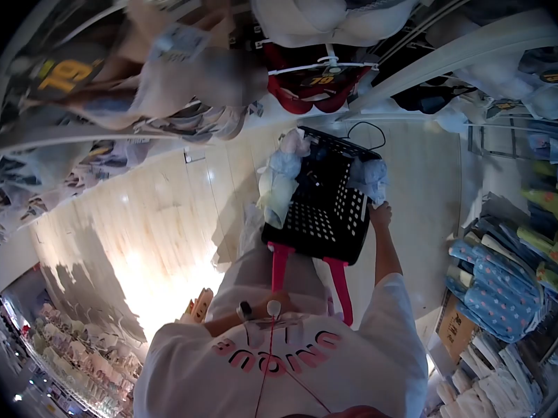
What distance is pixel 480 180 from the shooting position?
107.3 cm

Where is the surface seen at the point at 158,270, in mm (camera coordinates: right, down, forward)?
(-974, 486, 1485)

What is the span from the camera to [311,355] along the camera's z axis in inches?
10.28

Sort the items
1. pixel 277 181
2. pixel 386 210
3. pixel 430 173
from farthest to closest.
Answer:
pixel 430 173 → pixel 277 181 → pixel 386 210

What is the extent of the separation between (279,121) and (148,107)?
0.718 meters

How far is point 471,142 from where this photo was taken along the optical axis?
0.986 metres

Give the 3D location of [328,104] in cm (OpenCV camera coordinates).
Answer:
(14.0, -30.1, 55.3)

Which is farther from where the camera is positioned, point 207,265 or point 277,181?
point 207,265

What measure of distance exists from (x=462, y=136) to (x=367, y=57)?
1.235 metres

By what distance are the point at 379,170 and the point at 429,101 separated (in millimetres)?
347

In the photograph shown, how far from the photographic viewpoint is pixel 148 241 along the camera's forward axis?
1405 mm

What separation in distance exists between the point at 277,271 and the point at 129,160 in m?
0.592

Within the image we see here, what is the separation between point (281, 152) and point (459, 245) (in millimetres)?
1430

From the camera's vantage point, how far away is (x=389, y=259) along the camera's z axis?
48.8 cm

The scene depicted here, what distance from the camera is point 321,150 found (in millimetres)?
1160

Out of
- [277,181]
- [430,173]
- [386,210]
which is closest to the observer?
[386,210]

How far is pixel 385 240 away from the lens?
540 millimetres

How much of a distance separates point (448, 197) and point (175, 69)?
1787 mm

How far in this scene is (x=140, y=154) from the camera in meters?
0.574

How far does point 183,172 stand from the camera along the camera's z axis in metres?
1.276

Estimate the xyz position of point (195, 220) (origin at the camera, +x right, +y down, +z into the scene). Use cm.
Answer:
(-55.9, 7.4, 136.5)

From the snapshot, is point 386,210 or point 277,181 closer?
point 386,210
